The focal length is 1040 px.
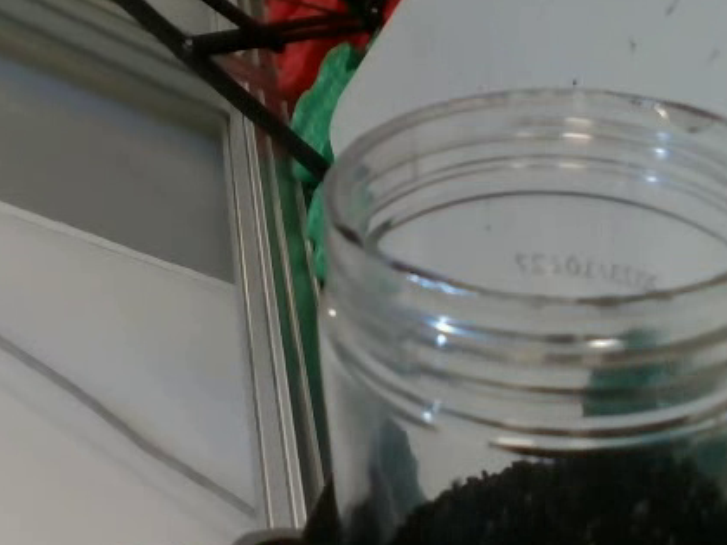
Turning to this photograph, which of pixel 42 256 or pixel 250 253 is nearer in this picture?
pixel 42 256

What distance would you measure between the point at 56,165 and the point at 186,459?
334mm

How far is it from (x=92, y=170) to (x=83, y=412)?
0.303 m

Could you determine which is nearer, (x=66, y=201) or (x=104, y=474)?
(x=104, y=474)

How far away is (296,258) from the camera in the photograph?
35.94 inches

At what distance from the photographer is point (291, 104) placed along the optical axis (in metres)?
1.096

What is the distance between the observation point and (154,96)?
111.2 cm

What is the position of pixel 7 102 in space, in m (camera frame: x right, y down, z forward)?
(-0.334, -0.160, 0.983)

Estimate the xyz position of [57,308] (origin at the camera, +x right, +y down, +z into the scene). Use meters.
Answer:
(-0.242, 0.029, 0.819)

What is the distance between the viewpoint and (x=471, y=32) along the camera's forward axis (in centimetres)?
68.3

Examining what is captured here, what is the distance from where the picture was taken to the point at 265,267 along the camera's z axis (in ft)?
2.942

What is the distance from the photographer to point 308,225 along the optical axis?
0.942 m

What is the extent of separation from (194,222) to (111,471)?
0.337 meters

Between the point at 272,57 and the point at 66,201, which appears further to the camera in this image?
the point at 272,57

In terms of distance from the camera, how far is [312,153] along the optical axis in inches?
32.69

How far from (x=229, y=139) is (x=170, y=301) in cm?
26.0

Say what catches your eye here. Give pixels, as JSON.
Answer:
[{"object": "clear jar", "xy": [568, 407]}]

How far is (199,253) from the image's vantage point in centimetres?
97.7
